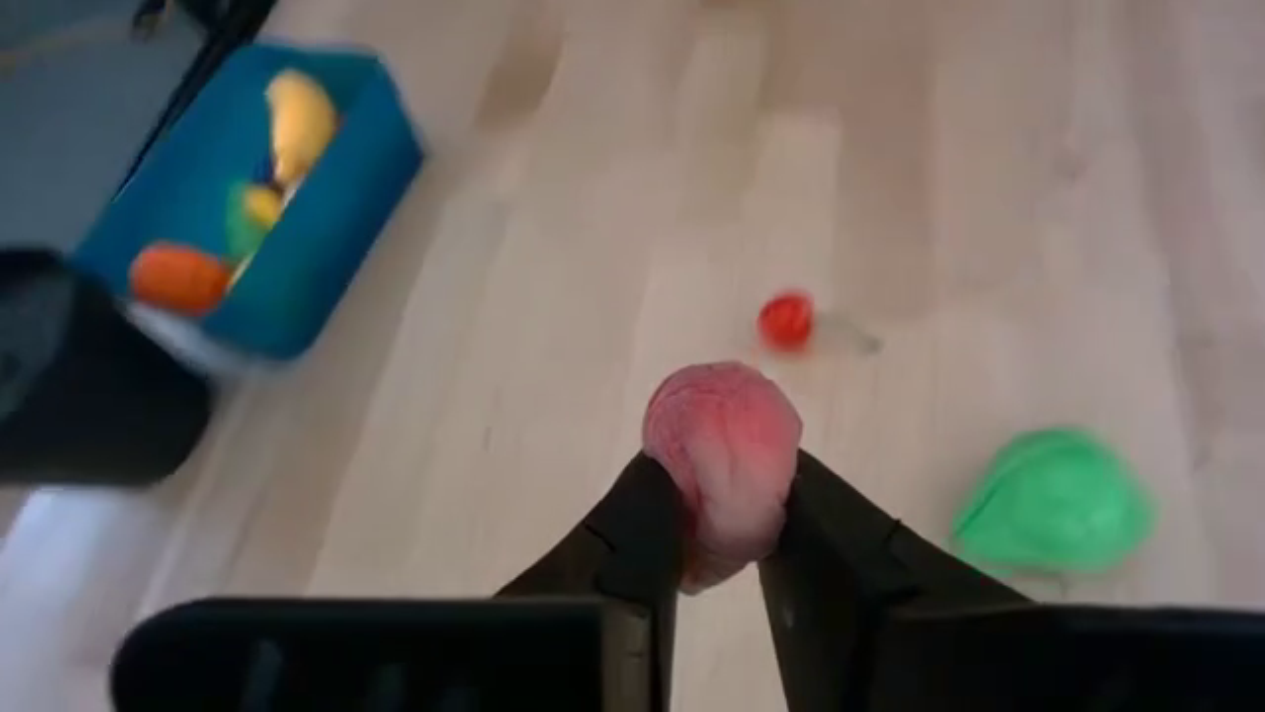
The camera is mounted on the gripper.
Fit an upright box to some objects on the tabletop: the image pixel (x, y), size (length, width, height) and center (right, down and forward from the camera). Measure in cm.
red cherry toy: [785, 321], [2.4, 2.1, 2.1], [7.1, -1.4, 29.6] cm

